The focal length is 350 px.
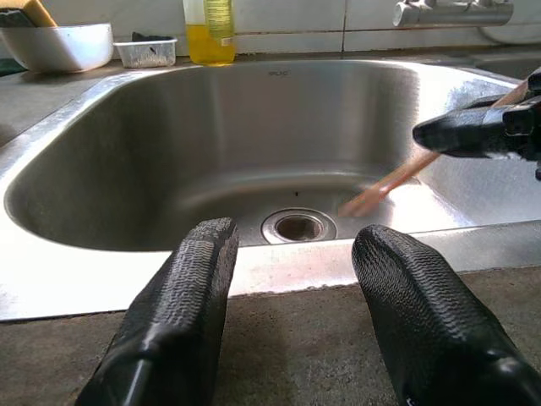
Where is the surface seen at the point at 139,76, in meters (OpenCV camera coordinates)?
(-0.162, -0.152, 0.415)

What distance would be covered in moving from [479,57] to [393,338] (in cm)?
58.5

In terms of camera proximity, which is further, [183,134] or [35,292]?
[183,134]

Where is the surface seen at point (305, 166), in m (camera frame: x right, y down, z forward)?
(0.054, -0.061, 0.576)

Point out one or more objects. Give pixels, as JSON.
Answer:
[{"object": "chopsticks", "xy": [385, 181]}]

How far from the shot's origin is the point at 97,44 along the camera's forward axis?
1.427 ft

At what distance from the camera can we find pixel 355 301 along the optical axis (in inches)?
3.86

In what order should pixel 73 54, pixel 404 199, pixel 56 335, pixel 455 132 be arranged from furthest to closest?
pixel 404 199, pixel 73 54, pixel 455 132, pixel 56 335

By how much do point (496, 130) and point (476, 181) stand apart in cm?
27.0

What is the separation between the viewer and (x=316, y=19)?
534mm

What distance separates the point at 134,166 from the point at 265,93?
0.747ft

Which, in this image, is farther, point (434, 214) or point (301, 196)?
point (301, 196)

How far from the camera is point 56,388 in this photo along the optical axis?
78 mm

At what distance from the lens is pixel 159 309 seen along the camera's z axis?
6.0cm

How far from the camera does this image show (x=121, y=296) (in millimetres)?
99

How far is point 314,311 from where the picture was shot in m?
0.096

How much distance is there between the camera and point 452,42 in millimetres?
585

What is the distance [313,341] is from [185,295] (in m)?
0.043
